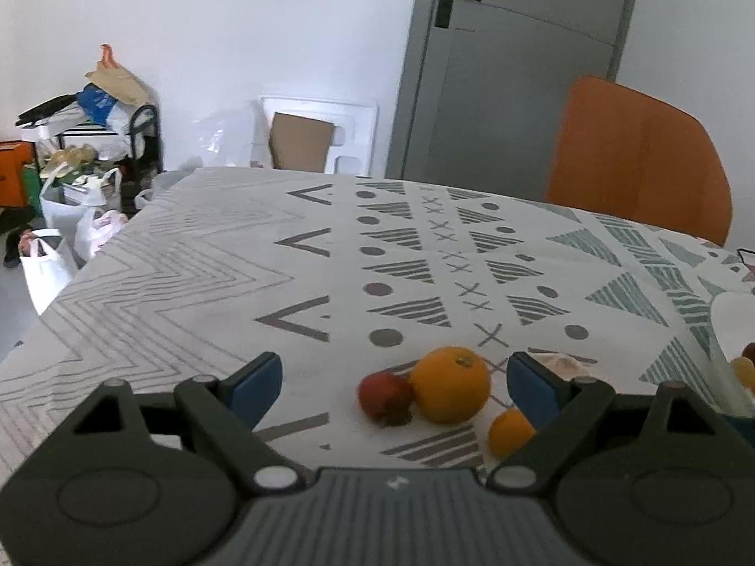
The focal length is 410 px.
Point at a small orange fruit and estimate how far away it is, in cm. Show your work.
Pixel: (450, 381)
Edge pixels: (415, 396), (488, 373)
Size in pixels = √((488 − 415)² + (396 − 373)²) = 77 px
Actual size ≈ 3.7 cm
Distance = focal length × actual size ÷ size in pixels = 410 × 3.7 ÷ 77 = 19.7 cm
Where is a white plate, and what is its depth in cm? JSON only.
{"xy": [744, 319], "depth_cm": 26.7}
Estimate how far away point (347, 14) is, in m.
1.33
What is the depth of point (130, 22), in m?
1.23
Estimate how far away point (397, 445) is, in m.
0.18
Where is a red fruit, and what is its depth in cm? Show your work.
Pixel: (383, 393)
Edge pixels: (358, 398), (413, 398)
Size in pixels = 413 − 358 = 55 px
Actual size ≈ 2.6 cm
Distance = focal length × actual size ÷ size in pixels = 410 × 2.6 ÷ 55 = 19.4 cm
